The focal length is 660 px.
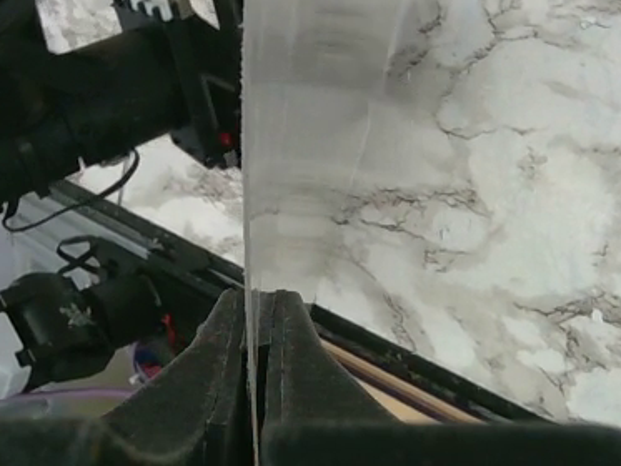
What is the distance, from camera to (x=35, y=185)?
29.6 cm

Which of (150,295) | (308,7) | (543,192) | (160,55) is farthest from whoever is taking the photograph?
(150,295)

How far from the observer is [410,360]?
17.07 inches

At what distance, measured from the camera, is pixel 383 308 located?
43.7cm

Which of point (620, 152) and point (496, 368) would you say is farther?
point (496, 368)

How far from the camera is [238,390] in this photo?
88mm

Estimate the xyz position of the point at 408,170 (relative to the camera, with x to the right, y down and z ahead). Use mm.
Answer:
(59, -38, 396)

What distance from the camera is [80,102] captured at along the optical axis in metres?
0.29

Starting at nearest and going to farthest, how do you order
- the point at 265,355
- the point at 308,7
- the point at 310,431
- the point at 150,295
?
the point at 310,431 < the point at 265,355 < the point at 308,7 < the point at 150,295

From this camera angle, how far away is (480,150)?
1.187 ft

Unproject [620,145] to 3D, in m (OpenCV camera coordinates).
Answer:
(0.148, -0.042, 0.313)

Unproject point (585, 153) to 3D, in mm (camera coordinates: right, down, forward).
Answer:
(136, -39, 325)

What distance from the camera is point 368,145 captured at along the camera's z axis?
16.17 inches

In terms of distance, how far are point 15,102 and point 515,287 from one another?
0.27 meters

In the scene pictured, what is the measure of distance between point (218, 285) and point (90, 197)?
0.20 m

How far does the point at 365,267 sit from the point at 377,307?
0.03 m

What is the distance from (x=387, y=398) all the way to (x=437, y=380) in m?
0.04

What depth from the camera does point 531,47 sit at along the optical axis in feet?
1.08

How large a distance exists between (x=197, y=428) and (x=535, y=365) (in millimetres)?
337

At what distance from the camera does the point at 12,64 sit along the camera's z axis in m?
0.24

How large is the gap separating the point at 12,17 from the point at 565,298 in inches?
11.55

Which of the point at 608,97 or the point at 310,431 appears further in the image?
the point at 608,97

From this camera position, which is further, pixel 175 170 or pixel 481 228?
pixel 175 170
